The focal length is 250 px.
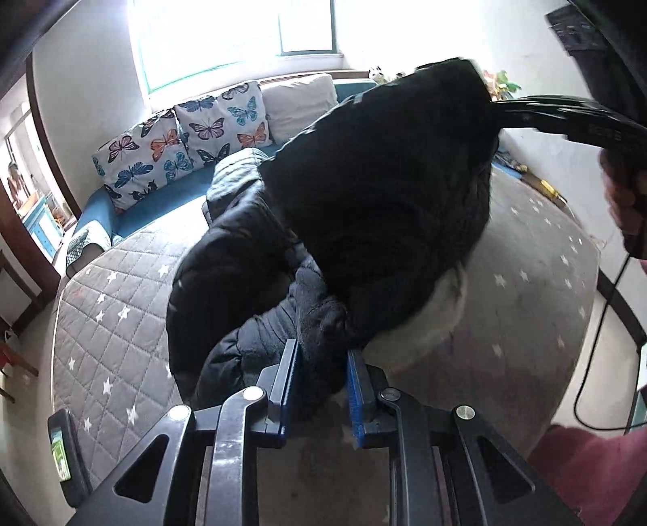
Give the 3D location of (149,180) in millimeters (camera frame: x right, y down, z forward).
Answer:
(-1250, -700, 1347)

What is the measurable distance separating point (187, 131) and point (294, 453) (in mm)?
1927

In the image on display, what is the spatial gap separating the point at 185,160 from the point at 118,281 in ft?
4.88

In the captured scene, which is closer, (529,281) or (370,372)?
(370,372)

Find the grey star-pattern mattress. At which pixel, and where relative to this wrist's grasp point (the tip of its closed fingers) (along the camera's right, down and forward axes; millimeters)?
(113,291), offset (-436, -6, 244)

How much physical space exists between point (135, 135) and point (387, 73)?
2.74m

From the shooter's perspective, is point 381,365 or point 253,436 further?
point 381,365

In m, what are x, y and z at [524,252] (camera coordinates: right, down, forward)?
(0.411, -0.053, 0.383)

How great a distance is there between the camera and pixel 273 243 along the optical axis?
25.6 centimetres

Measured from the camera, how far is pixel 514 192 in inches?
21.16

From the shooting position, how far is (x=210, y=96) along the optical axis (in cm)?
131.2

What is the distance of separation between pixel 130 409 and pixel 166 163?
1.74 metres

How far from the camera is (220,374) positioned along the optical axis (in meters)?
0.17

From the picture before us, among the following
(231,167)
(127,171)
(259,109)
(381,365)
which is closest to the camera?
(381,365)

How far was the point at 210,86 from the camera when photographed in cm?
179.7

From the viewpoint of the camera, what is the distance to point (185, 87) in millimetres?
1648

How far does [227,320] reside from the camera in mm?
241

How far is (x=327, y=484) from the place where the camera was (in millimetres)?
192
